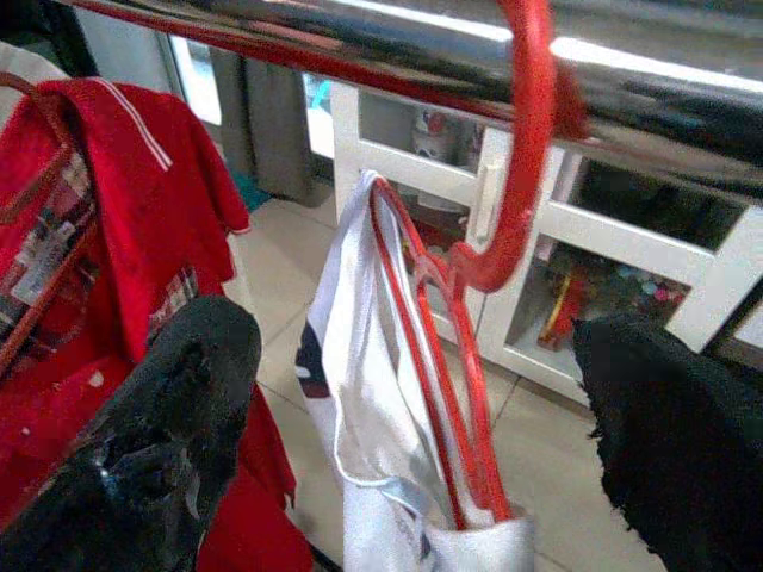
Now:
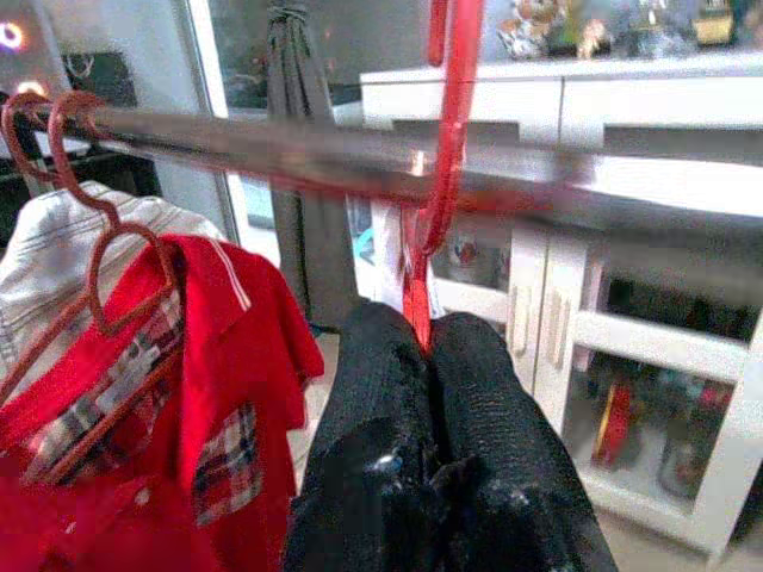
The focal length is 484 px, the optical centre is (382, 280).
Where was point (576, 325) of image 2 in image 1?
[543, 215]
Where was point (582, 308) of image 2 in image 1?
[554, 197]
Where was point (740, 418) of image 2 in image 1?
[688, 318]
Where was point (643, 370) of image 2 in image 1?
[604, 264]
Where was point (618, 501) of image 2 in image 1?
[556, 379]
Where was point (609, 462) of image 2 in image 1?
[554, 345]
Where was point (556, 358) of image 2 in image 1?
hidden
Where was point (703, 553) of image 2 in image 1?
hidden
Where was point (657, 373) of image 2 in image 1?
[617, 268]
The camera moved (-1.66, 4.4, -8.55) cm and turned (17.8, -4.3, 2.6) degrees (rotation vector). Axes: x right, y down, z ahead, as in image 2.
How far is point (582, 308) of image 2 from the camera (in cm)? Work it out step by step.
Same point in image 1: (554, 197)
Lens distortion: small
With the camera's turn undone = (554, 197) rotated by (-17.8, 4.3, -2.6) degrees = (594, 340)
Parallax in y = 340 − 308 = 32 px
Pixels from centre = 340 − 280 = 60 px
Depth = (focal length × move down − pixels from centre × move ahead) / parallax = (484 × 4.4 − 60 × (-8.55)) / 32 = (2129.6 − (-513)) / 32 = 2642.6 / 32 = 82.6 cm
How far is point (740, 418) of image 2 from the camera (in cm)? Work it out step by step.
Same point in image 1: (688, 318)
Lens distortion: small
With the camera's turn undone = (688, 318) rotated by (-17.8, 4.3, -2.6) degrees = (773, 468)
Parallax in y = 468 − 418 = 50 px
Pixels from centre = 468 − 280 = 188 px
Depth = (focal length × move down − pixels from centre × move ahead) / parallax = (484 × 4.4 − 188 × (-8.55)) / 50 = (2129.6 − (-1607.4)) / 50 = 3737 / 50 = 74.7 cm
